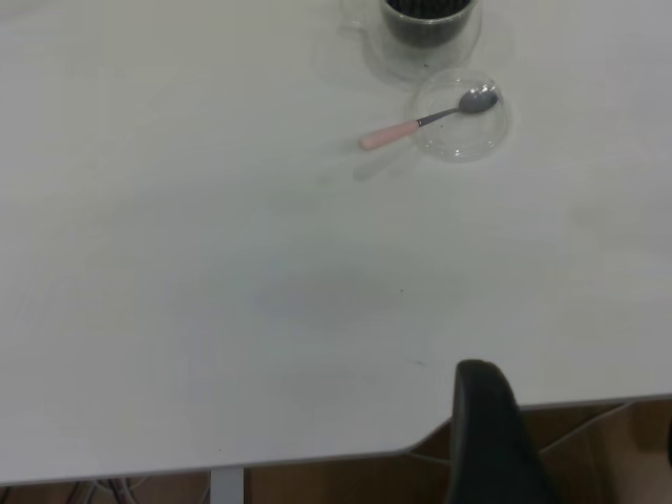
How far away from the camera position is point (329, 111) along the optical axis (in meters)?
0.57

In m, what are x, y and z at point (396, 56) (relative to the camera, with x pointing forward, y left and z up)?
(0.575, -0.047, 0.181)

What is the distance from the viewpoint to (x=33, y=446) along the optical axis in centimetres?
46.1

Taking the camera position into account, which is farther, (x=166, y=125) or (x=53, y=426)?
(x=166, y=125)

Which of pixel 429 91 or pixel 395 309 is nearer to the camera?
pixel 395 309

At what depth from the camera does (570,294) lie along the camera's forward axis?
0.49 m

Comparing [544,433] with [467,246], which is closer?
[467,246]

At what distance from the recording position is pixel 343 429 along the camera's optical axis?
1.498 ft

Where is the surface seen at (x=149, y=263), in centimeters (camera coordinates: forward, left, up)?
(51.6, 15.5, -0.3)

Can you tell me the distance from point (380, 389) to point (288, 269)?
11.9 cm

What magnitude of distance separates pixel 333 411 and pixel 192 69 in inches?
13.45

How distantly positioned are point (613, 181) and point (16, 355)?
48.9 cm

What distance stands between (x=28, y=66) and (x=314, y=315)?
1.209ft

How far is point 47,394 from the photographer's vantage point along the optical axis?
0.47 m

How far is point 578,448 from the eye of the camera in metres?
1.12

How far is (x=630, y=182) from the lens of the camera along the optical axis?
1.742 ft

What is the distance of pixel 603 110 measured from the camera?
1.843ft

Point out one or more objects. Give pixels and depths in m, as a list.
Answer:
- spoon (394, 133): 0.522 m
